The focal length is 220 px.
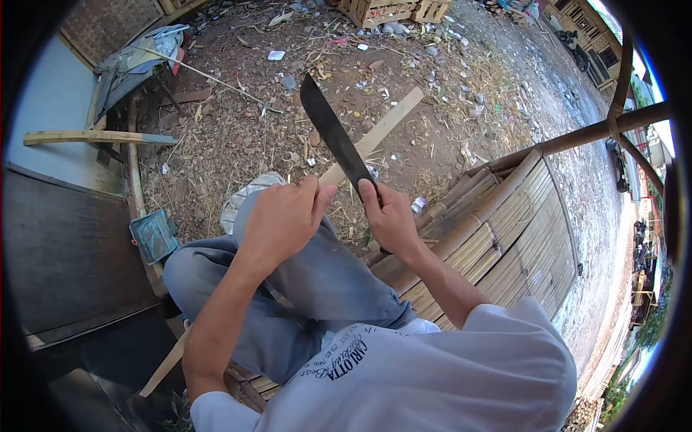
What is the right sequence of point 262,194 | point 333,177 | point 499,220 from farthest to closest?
1. point 499,220
2. point 333,177
3. point 262,194

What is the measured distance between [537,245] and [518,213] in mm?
190

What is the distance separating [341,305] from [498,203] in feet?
2.132

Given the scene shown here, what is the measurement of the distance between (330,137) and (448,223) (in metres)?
0.906

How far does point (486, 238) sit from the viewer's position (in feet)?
1.978

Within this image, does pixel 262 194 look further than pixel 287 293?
No

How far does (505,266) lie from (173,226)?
1.677m

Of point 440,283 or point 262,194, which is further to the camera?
point 440,283

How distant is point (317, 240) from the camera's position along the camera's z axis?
0.307 meters

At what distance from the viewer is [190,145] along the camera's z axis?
1.136 meters

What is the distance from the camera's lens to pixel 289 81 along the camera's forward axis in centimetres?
126.8

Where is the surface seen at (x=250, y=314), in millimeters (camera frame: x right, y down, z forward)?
(-140, 155, 292)

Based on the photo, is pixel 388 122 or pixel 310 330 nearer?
pixel 388 122

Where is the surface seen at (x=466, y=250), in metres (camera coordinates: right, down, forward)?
(0.376, 0.114, 0.592)

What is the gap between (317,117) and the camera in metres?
0.247

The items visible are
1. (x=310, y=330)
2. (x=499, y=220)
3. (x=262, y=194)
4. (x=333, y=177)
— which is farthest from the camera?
(x=499, y=220)

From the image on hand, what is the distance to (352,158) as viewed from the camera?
27.7cm

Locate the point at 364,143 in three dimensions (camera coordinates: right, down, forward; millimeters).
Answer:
(29, -94, 291)

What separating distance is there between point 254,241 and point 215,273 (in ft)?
0.385

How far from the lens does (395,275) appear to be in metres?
0.551

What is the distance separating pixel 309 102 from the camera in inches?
9.24

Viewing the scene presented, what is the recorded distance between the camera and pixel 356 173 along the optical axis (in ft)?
0.945

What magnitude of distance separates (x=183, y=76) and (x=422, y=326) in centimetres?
213.3
